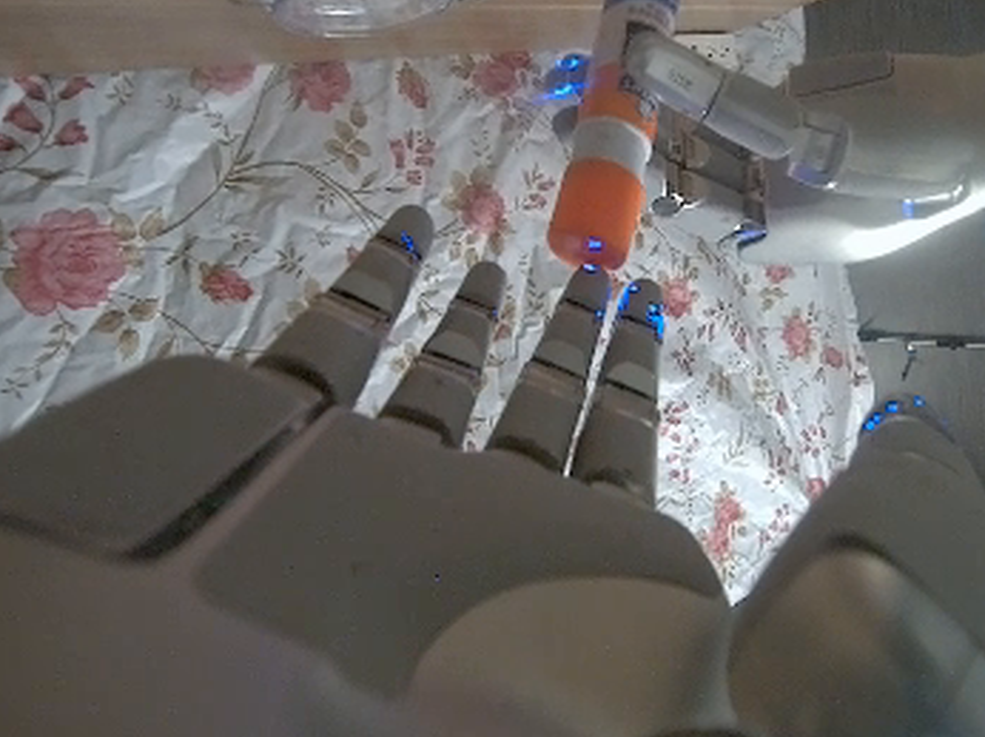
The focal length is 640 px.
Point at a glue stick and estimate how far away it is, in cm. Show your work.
Location: (599, 206)
Edge pixels: (588, 91), (655, 107)
Size in pixels = sqrt((655 - 588)^2 + (107 - 91)^2) = 69 px
Real size ≈ 2.2 cm
Distance from the camera = focal length * real size / size in pixels = 640 * 2.2 / 69 = 20.4 cm
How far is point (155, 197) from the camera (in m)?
0.575
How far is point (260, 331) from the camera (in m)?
0.622
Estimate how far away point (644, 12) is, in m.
0.213
